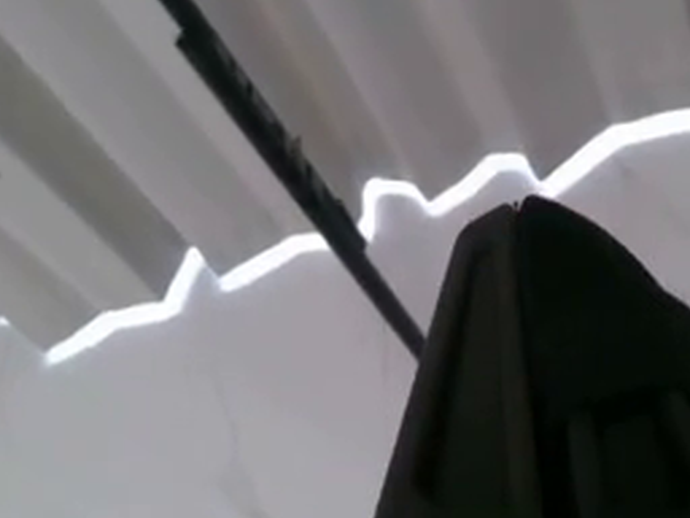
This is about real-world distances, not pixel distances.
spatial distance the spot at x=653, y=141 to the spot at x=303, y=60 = 0.56 m
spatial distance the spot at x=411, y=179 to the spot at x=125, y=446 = 0.64 m
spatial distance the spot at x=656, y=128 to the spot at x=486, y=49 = 0.33 m
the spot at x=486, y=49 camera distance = 1.22 m
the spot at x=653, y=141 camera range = 1.35 m
